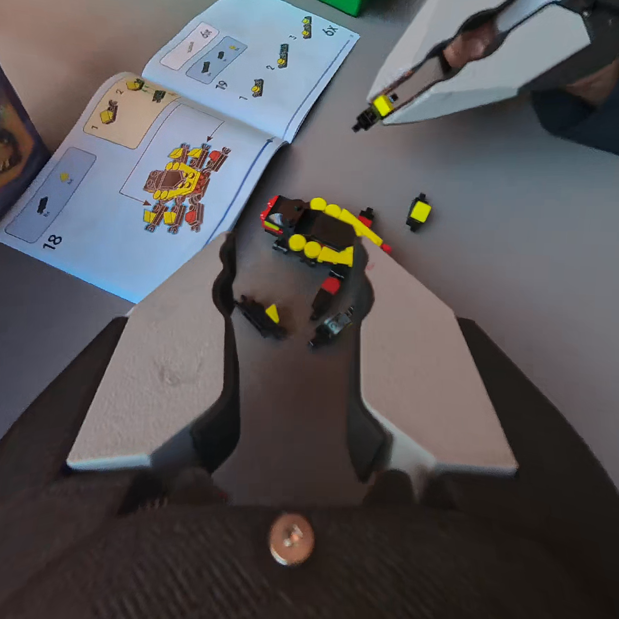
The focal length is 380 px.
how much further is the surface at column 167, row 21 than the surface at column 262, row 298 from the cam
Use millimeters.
56 millimetres

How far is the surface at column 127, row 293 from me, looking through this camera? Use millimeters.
169 millimetres

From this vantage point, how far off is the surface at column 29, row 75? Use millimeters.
204 millimetres

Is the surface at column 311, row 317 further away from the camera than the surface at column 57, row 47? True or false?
False

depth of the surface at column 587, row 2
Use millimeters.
171 millimetres

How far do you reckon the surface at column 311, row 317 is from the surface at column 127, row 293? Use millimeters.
85 millimetres

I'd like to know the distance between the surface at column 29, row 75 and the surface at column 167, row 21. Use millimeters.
99 millimetres

